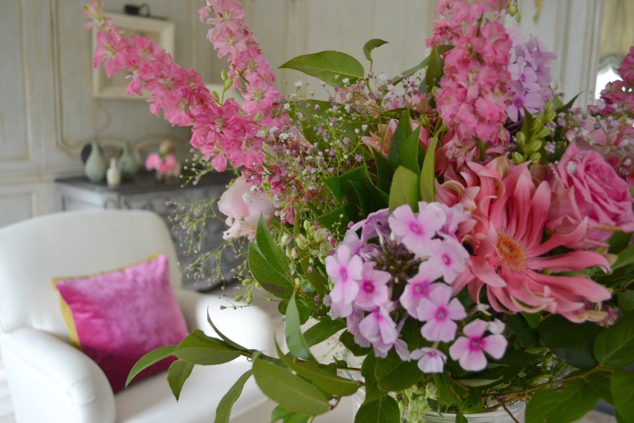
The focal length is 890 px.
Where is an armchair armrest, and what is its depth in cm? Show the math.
Pixel: (227, 319)
Edge pixels: (177, 298), (282, 338)
Apparent size = sqrt((282 - 177)^2 + (338 - 298)^2) = 112 px
True size ≈ 37.2 cm
Depth = focal length * true size / apparent size = 890 * 37.2 / 112 = 295.6 cm
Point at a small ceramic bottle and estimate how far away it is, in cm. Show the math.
Pixel: (95, 164)
Edge pixels: (95, 141), (96, 182)
Apparent size = sqrt((96 - 95)^2 + (182 - 141)^2) = 41 px
True size ≈ 20.5 cm
Depth = focal length * true size / apparent size = 890 * 20.5 / 41 = 445.0 cm
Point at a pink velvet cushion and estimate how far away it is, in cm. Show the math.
Pixel: (123, 316)
Edge pixels: (65, 316), (182, 316)
Apparent size = 182 - 65 = 117 px
True size ≈ 36.0 cm
Depth = focal length * true size / apparent size = 890 * 36.0 / 117 = 273.8 cm
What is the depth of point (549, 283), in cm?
146.4
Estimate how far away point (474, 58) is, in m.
1.444
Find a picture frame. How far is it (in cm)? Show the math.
Pixel: (130, 28)
Edge pixels: (98, 98), (156, 18)
Apparent size = sqrt((156 - 98)^2 + (98 - 18)^2) = 99 px
True size ≈ 52.1 cm
Depth = focal length * true size / apparent size = 890 * 52.1 / 99 = 468.4 cm
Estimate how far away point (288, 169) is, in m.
1.590
